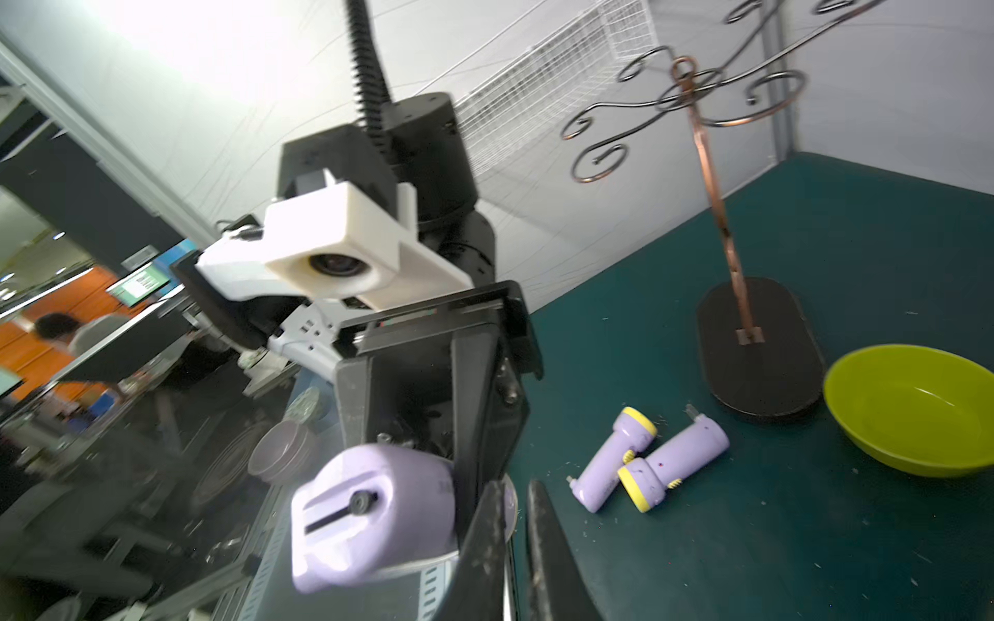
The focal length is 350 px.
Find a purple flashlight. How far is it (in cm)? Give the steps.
Position in the image: (603, 471)
Endpoints: (579, 501), (644, 415)
Apparent size = sqrt((644 - 579)**2 + (501 - 415)**2) = 108 px
Physical size ~ 12.4 cm
Distance from the camera = focal length * physical size / apparent size = 350 * 12.4 / 108 = 40.2 cm
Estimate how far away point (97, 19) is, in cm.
49.9
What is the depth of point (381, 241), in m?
0.108
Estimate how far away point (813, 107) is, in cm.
63.6
